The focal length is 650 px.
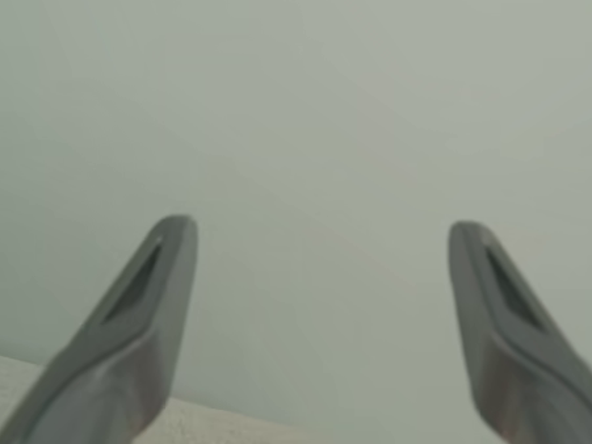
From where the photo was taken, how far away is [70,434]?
71 mm

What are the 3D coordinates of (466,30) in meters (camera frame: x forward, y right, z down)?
(0.543, 0.148, -0.165)

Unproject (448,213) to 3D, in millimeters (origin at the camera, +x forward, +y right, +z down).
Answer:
(623, 150, -9)

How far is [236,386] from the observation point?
2.339 feet

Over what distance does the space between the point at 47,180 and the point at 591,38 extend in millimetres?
501

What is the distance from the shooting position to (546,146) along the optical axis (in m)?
0.597

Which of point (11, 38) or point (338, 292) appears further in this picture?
point (338, 292)

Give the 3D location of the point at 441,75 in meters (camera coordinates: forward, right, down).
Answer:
(0.561, 0.130, -0.130)

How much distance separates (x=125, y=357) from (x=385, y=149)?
0.528 m

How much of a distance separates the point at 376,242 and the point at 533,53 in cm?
22.9

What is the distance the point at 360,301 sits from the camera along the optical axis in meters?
0.668

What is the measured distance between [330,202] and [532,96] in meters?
0.211

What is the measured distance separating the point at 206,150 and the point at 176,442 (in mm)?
302

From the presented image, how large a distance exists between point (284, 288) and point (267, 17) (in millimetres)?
268

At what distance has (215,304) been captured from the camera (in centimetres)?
65.9

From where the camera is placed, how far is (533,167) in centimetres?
60.8

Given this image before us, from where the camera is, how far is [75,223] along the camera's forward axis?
2.002ft

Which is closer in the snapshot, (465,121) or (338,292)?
(465,121)

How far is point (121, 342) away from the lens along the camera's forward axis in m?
0.082

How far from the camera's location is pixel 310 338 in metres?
0.687
